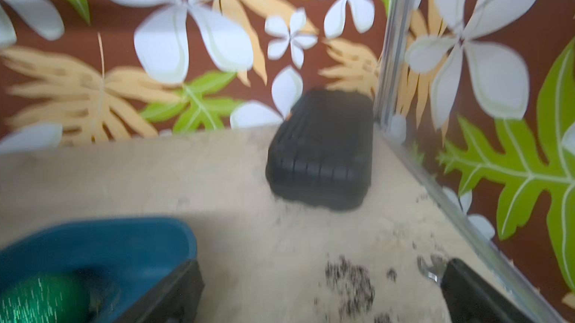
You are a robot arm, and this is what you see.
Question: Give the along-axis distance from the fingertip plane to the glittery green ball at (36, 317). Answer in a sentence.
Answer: The remaining forward travel before the fingers are even with the glittery green ball at (36, 317) is 42 millimetres.

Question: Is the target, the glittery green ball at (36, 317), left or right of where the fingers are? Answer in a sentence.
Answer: To line up with the glittery green ball at (36, 317), the gripper must shift left.

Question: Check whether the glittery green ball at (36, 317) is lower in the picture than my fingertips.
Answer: Yes.

